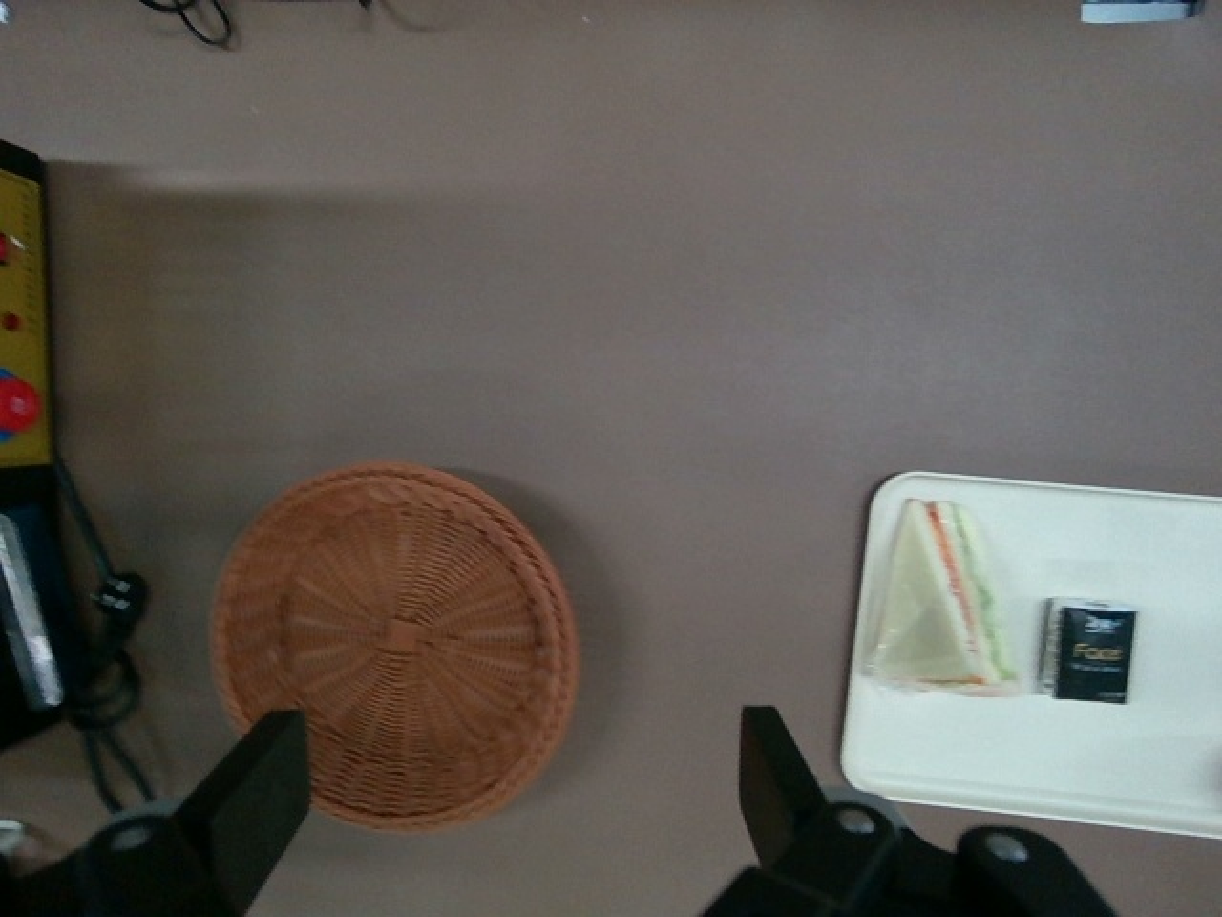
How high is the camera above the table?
~59.9 centimetres
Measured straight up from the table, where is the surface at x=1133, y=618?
~2.2 centimetres
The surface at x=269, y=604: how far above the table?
~2.5 centimetres
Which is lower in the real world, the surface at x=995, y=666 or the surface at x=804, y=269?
the surface at x=804, y=269
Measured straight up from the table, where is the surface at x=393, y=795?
~3.4 centimetres
